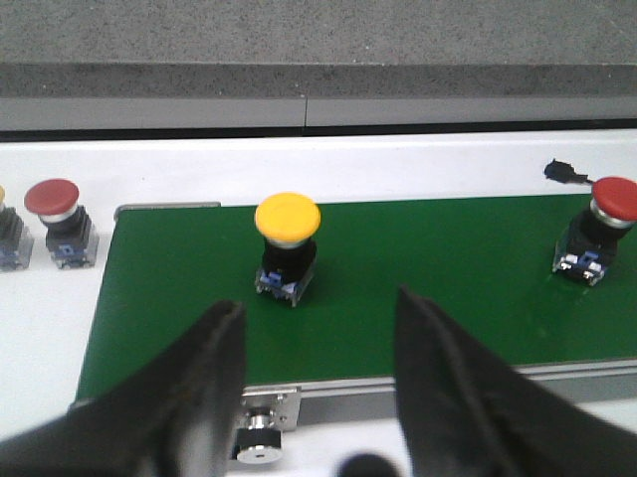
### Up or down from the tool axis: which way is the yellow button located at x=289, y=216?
For pointing at the yellow button located at x=289, y=216, the required vertical shift in the end effector's frame is down.

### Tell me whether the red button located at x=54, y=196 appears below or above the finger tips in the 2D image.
The red button located at x=54, y=196 appears above the finger tips in the 2D image.

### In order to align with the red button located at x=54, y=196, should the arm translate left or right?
With respect to the fingers, the red button located at x=54, y=196 is located on the left.

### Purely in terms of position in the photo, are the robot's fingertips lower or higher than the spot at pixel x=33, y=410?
In the photo, the robot's fingertips appear higher than the spot at pixel x=33, y=410.

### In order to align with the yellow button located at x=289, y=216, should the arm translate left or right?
With respect to the fingers, the yellow button located at x=289, y=216 is located on the left.

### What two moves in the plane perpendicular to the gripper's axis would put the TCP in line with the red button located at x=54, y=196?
The sideways and vertical offset from the gripper's axis to the red button located at x=54, y=196 is 19.5 cm left and 4.3 cm down.

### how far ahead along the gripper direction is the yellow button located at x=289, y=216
The fingertips would come level with the yellow button located at x=289, y=216 after a forward move of 17.8 cm.

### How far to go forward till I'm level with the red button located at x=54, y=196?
In the pointing direction, the distance still to close between the jaws and the red button located at x=54, y=196 is 25.9 cm.

